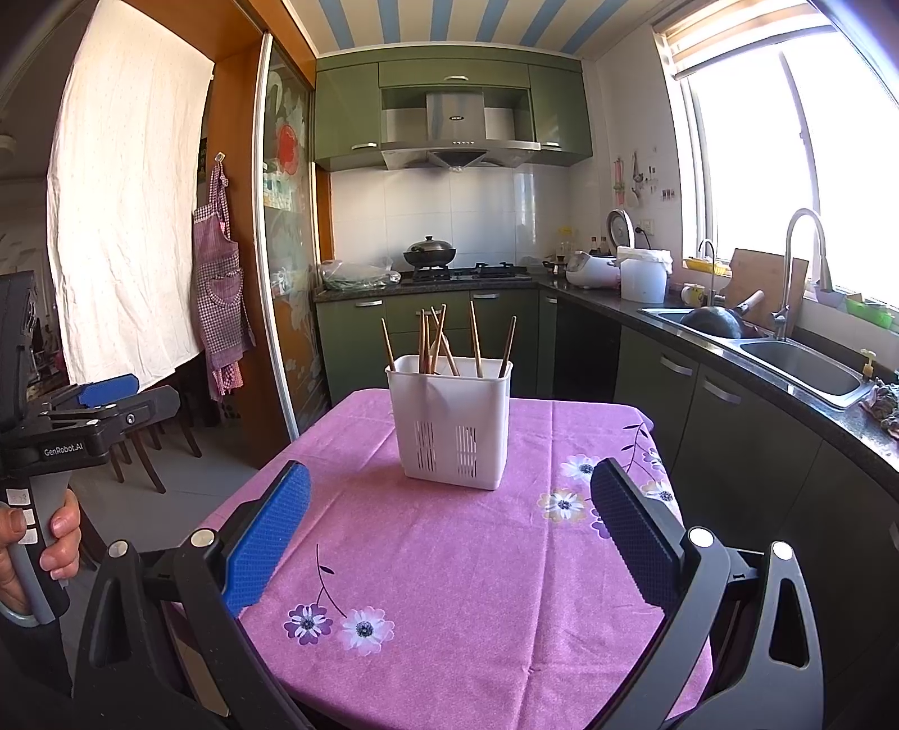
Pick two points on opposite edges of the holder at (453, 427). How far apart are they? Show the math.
Physical span ≈ 13.9 cm
Edge pixels: (394, 418), (507, 425)
Apparent span = √((507 − 394)² + (425 − 418)²) = 113 px
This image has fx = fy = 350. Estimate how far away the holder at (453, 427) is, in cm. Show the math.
Depth = focal length × physical span ÷ apparent span = 350 × 13.9 ÷ 113 = 43.1 cm
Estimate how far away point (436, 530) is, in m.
0.36
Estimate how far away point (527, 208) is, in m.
2.25
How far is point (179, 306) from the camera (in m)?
1.04
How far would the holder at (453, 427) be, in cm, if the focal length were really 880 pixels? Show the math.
Depth = focal length × physical span ÷ apparent span = 880 × 13.9 ÷ 113 = 108.2 cm
